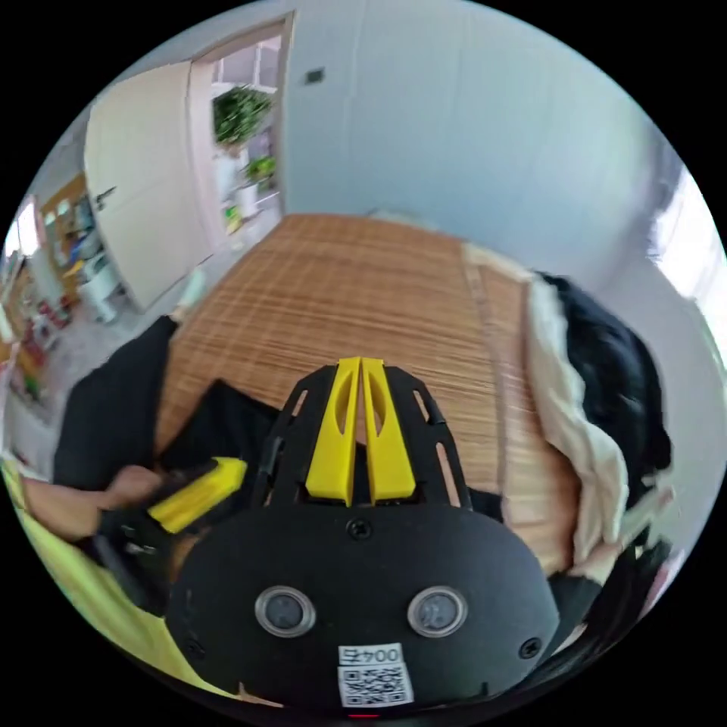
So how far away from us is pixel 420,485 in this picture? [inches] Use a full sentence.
In this image, the depth of pixel 420,485 is roughly 2.4 inches.

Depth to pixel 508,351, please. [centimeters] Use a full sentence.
Along the camera's viewing axis, pixel 508,351 is 47.8 centimeters out.

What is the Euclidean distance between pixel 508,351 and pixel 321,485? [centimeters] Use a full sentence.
The estimated distance from pixel 321,485 to pixel 508,351 is 57.4 centimeters.

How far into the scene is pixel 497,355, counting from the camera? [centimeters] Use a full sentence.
The estimated depth of pixel 497,355 from the camera is 46.3 centimeters.

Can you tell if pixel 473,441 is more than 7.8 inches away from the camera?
Yes.

